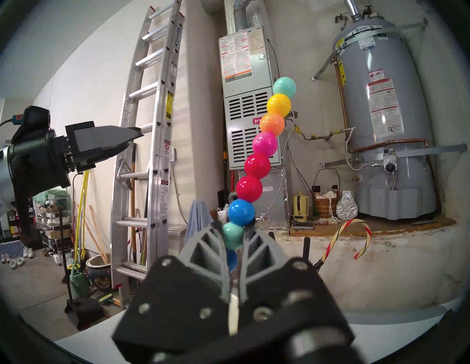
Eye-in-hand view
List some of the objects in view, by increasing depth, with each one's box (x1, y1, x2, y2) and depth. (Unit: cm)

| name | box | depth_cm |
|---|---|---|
| gray water heater | [333, 18, 437, 220] | 98.1 |
| black dustpan | [59, 207, 104, 330] | 98.8 |
| blue towel | [185, 200, 214, 244] | 99.8 |
| gray metal furnace | [219, 0, 290, 229] | 117.0 |
| silver vase | [336, 191, 358, 220] | 125.1 |
| yellow container | [292, 192, 309, 222] | 127.7 |
| brown wicker basket | [312, 195, 339, 218] | 129.0 |
| green watering can | [70, 263, 90, 298] | 131.1 |
| ceramic plant pot | [86, 253, 113, 293] | 137.7 |
| aluminum ladder | [110, 0, 185, 309] | 140.2 |

